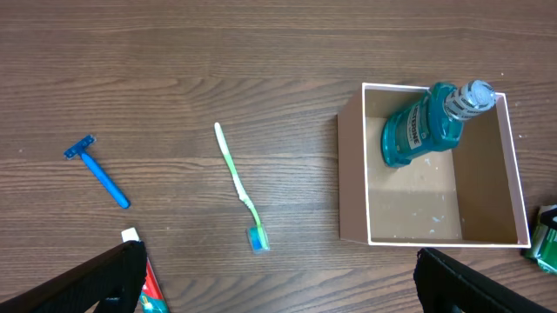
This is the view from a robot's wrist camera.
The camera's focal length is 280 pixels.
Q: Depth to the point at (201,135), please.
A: about 40.5 cm
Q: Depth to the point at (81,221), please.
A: about 36.3 cm
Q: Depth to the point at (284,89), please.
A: about 43.3 cm
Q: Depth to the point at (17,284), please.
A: about 34.1 cm
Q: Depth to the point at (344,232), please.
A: about 37.0 cm
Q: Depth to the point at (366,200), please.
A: about 30.4 cm
